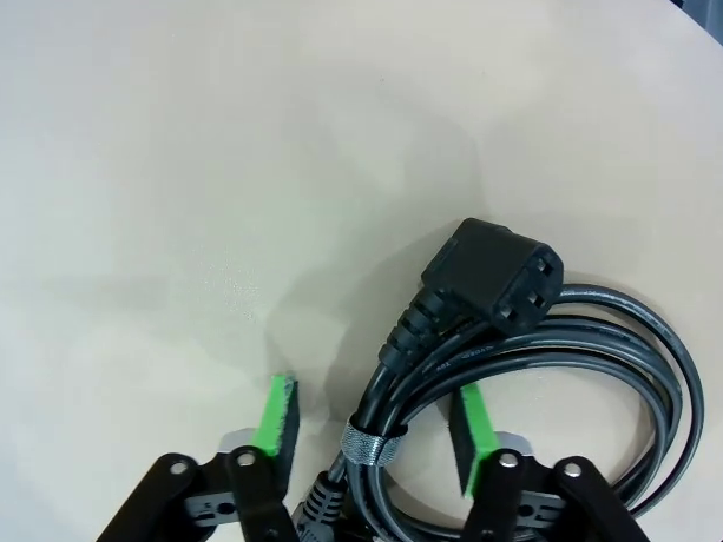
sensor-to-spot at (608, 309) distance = 13.1 centimeters
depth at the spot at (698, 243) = 12.1 centimeters
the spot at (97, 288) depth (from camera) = 13.8 centimeters
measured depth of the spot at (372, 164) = 12.1 centimeters
